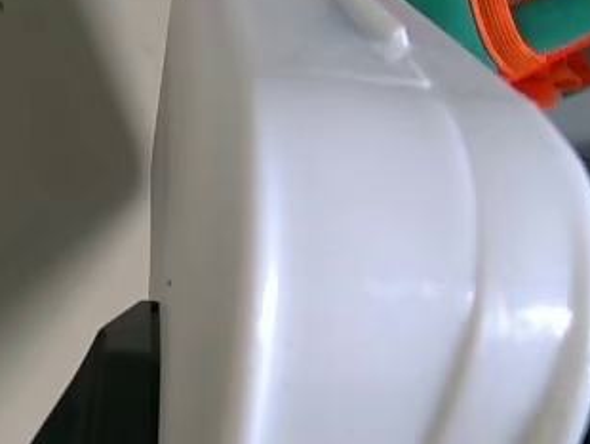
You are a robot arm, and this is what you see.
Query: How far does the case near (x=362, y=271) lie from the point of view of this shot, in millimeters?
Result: 63 mm.
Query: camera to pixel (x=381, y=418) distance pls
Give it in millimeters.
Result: 65 mm.
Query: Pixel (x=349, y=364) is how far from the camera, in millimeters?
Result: 63 mm.
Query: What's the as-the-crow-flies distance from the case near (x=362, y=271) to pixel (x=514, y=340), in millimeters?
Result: 14 mm.
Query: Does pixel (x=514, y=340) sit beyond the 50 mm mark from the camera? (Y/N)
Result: Y.
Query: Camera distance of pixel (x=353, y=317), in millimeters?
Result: 63 mm.
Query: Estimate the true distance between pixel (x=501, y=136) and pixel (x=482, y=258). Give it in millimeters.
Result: 13 mm.
